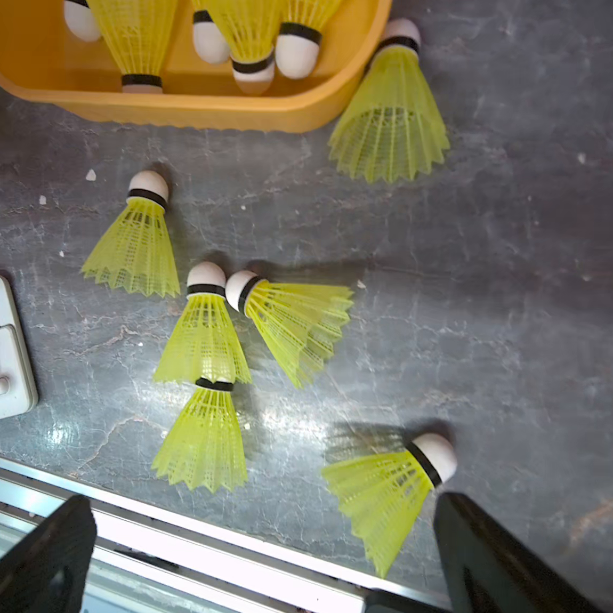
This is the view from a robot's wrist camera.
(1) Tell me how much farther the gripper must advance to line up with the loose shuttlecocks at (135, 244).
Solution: 16.0 cm
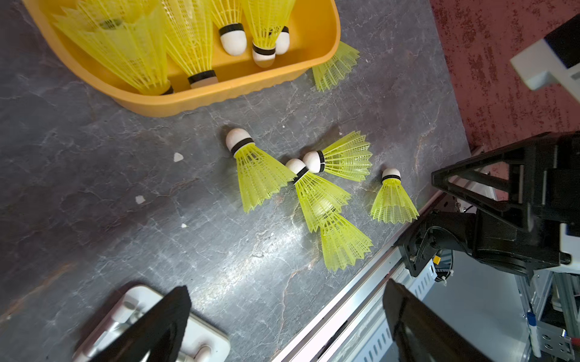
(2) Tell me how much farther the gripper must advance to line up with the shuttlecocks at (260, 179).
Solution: 11.1 cm
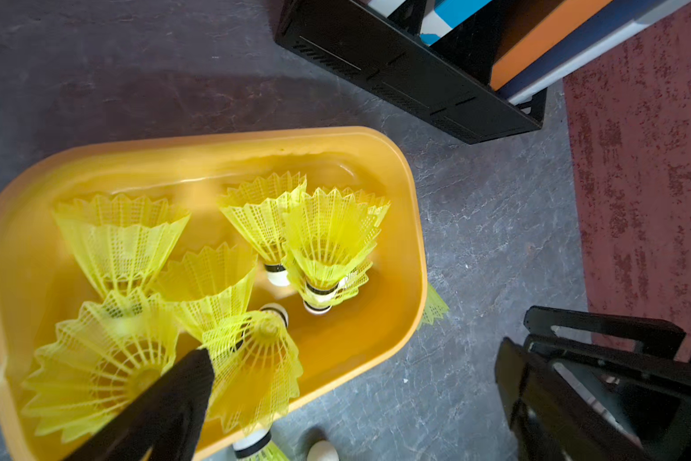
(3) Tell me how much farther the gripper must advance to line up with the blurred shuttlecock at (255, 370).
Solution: 7.0 cm
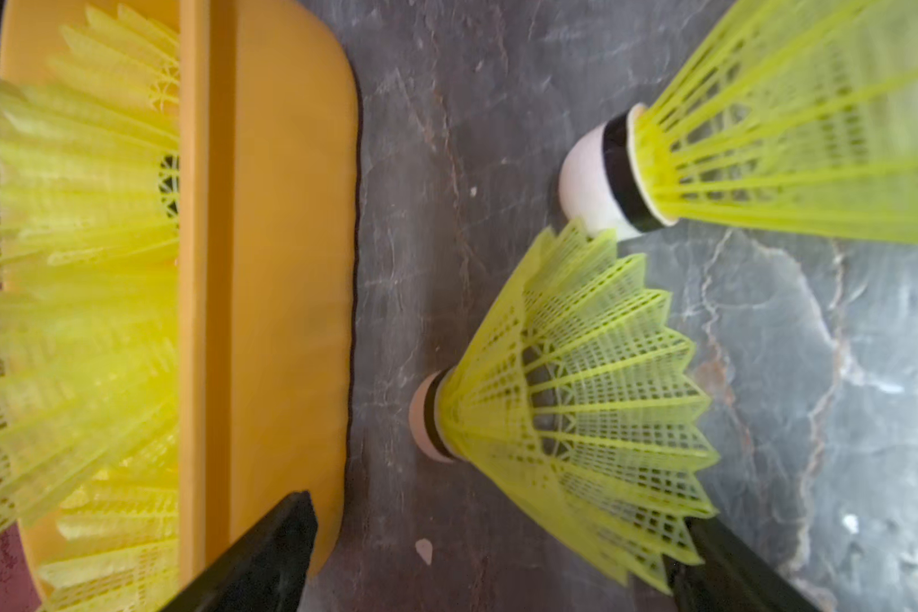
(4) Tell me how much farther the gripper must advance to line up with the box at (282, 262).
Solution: 4.5 cm
